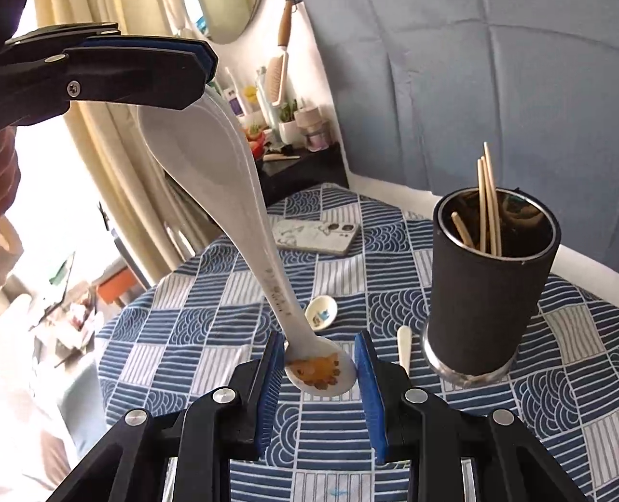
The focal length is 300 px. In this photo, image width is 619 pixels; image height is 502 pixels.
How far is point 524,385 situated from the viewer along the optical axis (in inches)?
8.69

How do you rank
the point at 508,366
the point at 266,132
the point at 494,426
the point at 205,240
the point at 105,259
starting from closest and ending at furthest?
the point at 494,426 < the point at 508,366 < the point at 266,132 < the point at 205,240 < the point at 105,259

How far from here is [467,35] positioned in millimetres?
282

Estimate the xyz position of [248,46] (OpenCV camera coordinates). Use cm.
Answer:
(-17.7, -59.5, 70.1)

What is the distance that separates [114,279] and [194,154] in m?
1.888

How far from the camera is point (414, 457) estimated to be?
5.9 centimetres

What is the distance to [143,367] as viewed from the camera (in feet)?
1.206

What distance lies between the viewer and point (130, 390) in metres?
0.336

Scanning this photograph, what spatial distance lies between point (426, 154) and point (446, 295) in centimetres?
35.3

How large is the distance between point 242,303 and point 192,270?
0.158 metres

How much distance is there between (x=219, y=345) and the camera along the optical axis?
14.70 inches

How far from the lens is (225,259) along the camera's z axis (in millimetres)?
531

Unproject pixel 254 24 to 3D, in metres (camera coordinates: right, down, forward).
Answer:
(-0.148, -0.615, 0.619)

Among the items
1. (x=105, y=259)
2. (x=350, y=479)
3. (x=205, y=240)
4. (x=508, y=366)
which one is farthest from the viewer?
(x=105, y=259)

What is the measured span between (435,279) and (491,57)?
0.319m

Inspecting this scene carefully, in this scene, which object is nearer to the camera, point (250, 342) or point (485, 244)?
point (485, 244)

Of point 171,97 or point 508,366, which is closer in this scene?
point 171,97

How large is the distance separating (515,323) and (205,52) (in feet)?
0.849

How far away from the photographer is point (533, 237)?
0.202 meters

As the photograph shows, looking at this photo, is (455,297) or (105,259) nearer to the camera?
(455,297)

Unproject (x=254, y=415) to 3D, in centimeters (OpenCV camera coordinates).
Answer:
(-1.5, 4.5, 7.2)

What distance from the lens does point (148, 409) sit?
1.011 feet

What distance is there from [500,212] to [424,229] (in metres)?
0.223
